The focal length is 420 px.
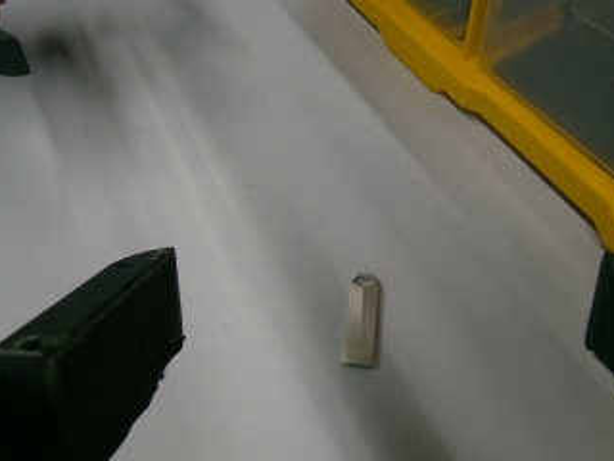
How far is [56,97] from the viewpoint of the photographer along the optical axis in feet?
0.933

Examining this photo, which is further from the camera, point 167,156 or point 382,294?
point 167,156

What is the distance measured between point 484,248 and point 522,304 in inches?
1.13

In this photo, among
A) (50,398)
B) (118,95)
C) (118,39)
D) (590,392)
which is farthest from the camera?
(118,39)

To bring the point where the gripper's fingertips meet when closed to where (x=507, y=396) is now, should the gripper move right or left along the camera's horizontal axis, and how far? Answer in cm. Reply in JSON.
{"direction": "right", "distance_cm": 5.8}

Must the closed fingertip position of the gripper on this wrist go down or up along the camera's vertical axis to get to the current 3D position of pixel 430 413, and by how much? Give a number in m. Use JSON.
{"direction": "down", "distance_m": 0.063}

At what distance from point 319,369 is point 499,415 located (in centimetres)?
7.0

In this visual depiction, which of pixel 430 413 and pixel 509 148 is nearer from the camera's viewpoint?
pixel 430 413

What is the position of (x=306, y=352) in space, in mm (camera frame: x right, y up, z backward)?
(0, -51, -174)

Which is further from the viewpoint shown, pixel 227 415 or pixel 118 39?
pixel 118 39

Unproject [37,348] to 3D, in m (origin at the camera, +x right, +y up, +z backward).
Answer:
(-0.036, -0.016, -0.058)

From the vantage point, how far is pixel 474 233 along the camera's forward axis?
0.185 meters

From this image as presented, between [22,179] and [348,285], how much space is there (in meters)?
0.201

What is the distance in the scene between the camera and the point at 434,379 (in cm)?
15.9

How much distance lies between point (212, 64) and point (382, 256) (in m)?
0.174

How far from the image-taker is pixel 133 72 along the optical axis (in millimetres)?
283

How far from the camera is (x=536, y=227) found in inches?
7.11

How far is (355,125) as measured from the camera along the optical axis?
22.8 centimetres

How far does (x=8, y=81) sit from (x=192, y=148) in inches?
6.40

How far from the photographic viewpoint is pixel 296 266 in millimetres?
194

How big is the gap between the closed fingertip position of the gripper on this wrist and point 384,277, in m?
0.075

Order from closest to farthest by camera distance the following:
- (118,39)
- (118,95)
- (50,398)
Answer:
(50,398) → (118,95) → (118,39)

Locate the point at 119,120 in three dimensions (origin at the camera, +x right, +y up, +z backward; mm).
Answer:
(-113, 67, -263)

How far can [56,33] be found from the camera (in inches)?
12.65

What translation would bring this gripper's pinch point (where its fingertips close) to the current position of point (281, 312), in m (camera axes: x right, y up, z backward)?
(-0.029, -0.029, -0.073)

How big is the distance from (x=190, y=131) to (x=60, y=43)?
0.496 feet

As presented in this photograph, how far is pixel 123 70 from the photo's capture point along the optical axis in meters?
0.287
